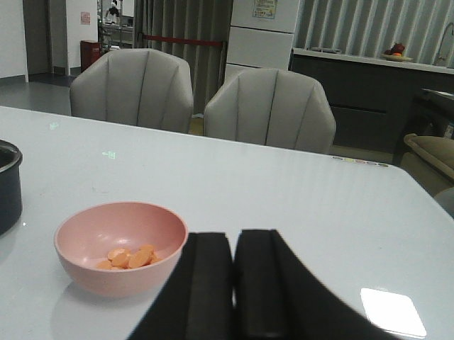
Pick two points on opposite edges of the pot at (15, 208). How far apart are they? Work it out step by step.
True span ≈ 11.3 cm
Edges: (11, 144), (11, 227)
Span in the image = 227 - 144 = 83 px
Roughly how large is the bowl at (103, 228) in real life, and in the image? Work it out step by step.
True span ≈ 12.8 cm
Edges: (62, 263), (187, 232)
Span in the image = √((187 - 62)² + (263 - 232)²) = 129 px
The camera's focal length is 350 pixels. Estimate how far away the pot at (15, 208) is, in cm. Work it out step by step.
Depth = focal length × true span / span in the image = 350 × 11.3 / 83 = 47.7 cm
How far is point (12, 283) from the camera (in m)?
0.362
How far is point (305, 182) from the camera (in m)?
0.712
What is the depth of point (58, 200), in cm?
53.0
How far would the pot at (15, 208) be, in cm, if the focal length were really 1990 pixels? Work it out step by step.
Depth = focal length × true span / span in the image = 1990 × 11.3 / 83 = 270.9 cm
